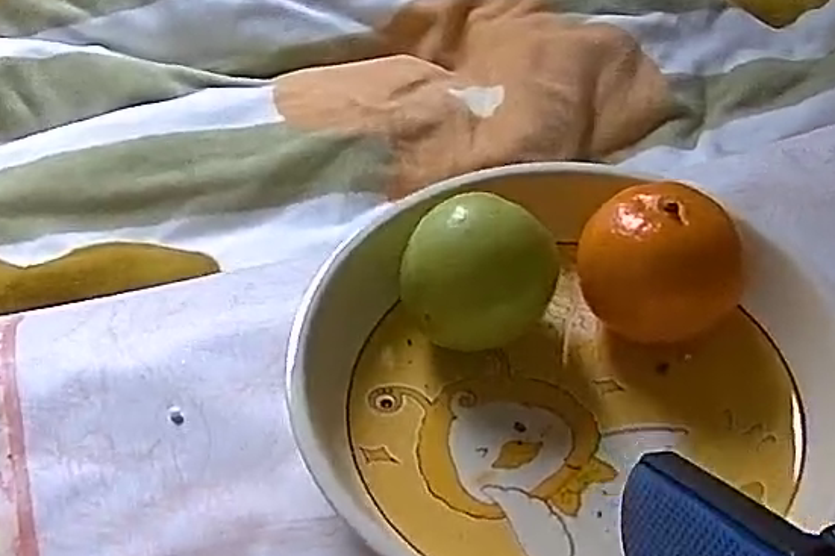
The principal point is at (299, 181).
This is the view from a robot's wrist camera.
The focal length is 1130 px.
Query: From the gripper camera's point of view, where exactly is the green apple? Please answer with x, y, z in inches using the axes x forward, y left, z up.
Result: (15.0, -2.8, -0.8)
